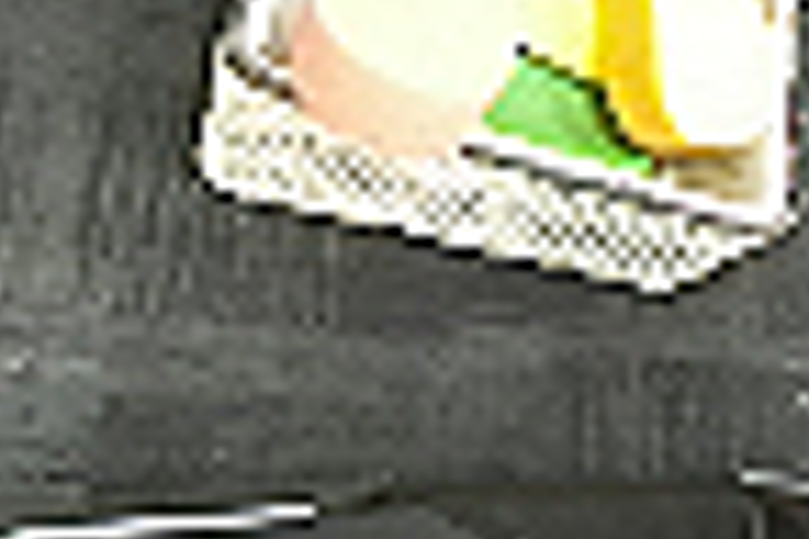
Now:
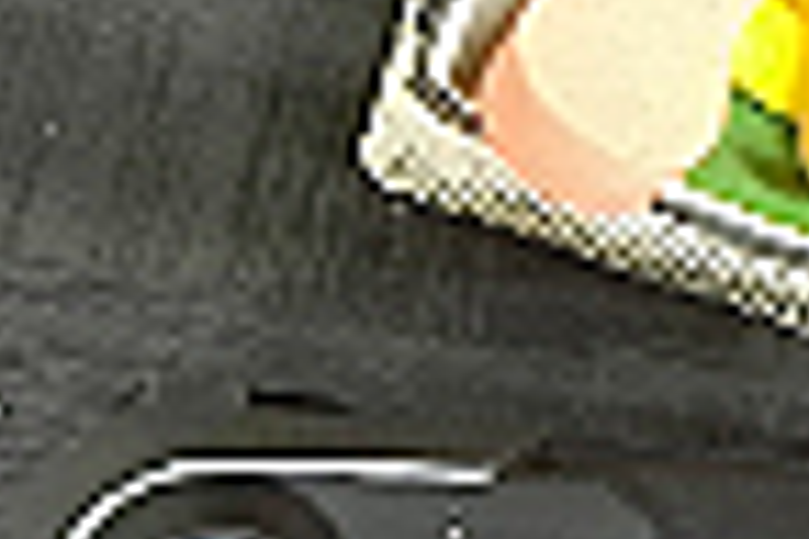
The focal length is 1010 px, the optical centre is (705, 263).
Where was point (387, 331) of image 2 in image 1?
[243, 326]
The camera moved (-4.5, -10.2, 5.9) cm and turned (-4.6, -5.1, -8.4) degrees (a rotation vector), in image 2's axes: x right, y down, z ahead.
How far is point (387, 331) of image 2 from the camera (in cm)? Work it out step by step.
Same point in image 1: (243, 326)
Lens distortion: small
With the camera's turn undone = (243, 326) rotated by (4.6, 5.1, 8.4) degrees = (349, 185)
Shift in y = 185 - 331 = -146 px
Pixels from centre = 185 - 263 = -78 px
Depth = (focal length · move down - pixels from centre · move ahead) / shift = (1010 · (-10.2) - (-78) · 5.9) / (-146) = (-10302 - (-460.2)) / (-146) = -9841.8 / (-146) = 67.4 cm
